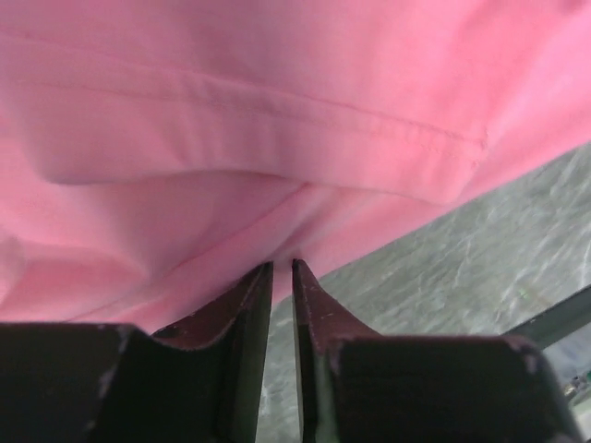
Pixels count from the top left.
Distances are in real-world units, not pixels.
(1) How far from the spot at pixel 169,206 is the spot at pixel 35,123? A rough figure will do.
Solution: 40 mm
(2) How far from the spot at pixel 485,304 is the spot at pixel 565,151? A rough figure will do.
Solution: 149 mm
(3) How far from the spot at pixel 534,175 is the spot at pixel 465,215? A rough figure will do.
Solution: 41 mm
(4) Less than 150 mm from the camera: is that where the spot at pixel 169,206 is? Reply YES or NO.
Solution: YES
